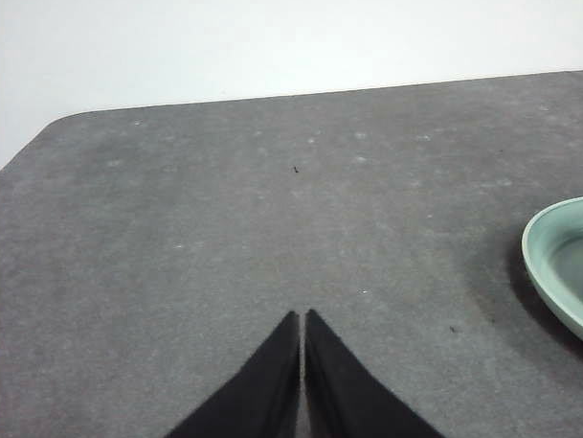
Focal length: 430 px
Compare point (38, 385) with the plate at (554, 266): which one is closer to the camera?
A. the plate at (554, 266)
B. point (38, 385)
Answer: B.
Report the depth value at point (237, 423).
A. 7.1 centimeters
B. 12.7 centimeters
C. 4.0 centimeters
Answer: A.
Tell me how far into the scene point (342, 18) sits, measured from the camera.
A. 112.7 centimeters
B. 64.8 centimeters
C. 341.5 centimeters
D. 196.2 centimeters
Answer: B.
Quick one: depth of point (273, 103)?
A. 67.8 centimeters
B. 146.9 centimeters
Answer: A.
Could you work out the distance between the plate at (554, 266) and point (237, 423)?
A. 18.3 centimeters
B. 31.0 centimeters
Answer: B.
